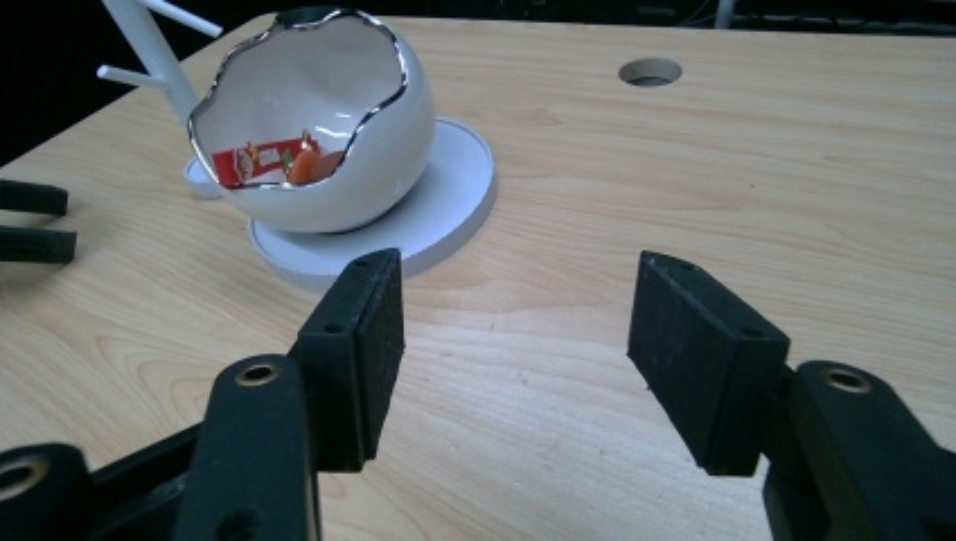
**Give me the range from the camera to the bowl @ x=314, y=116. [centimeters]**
Approx. 32.5 centimeters.

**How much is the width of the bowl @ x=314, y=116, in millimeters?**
Approx. 125 millimeters.

